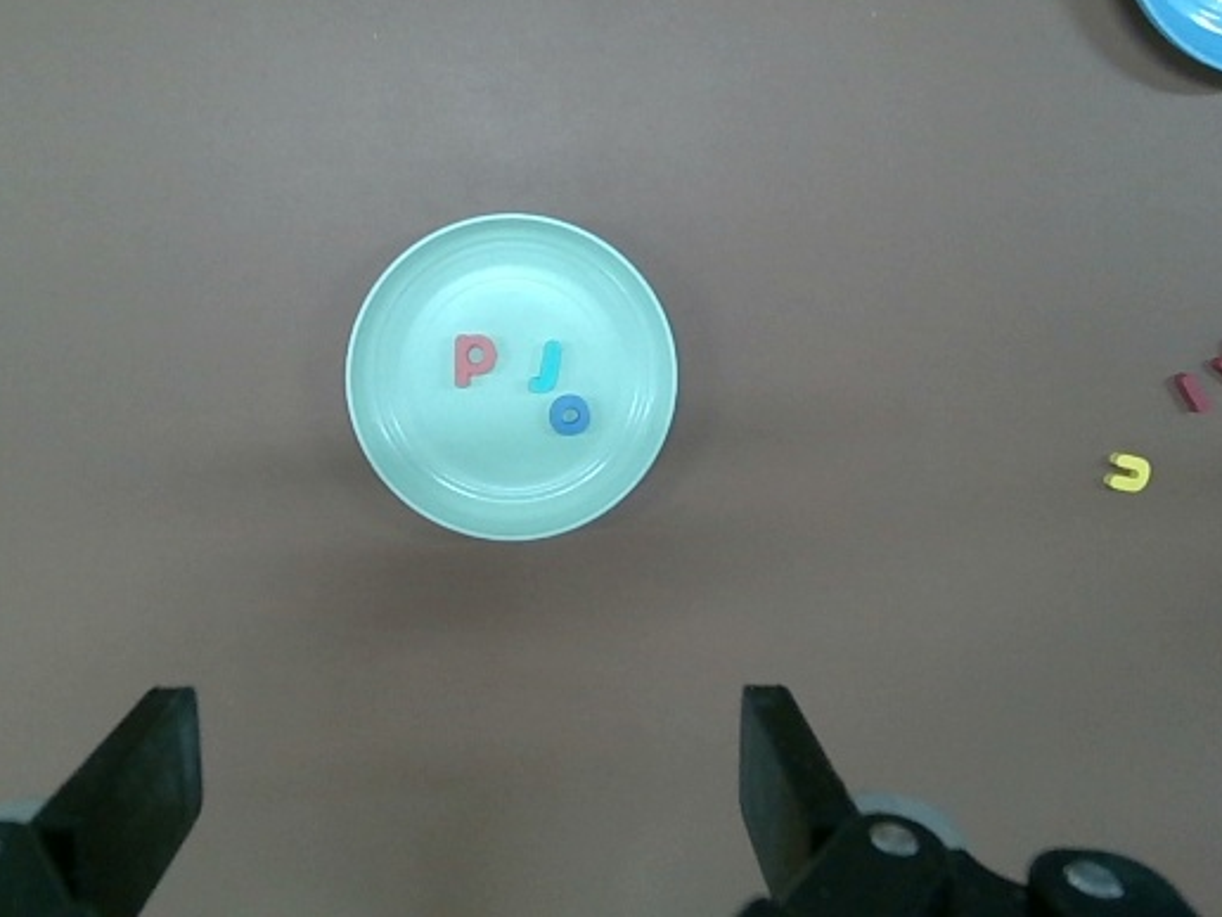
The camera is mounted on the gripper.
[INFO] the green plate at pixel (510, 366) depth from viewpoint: 564 mm
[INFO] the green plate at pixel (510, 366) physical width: 197 mm
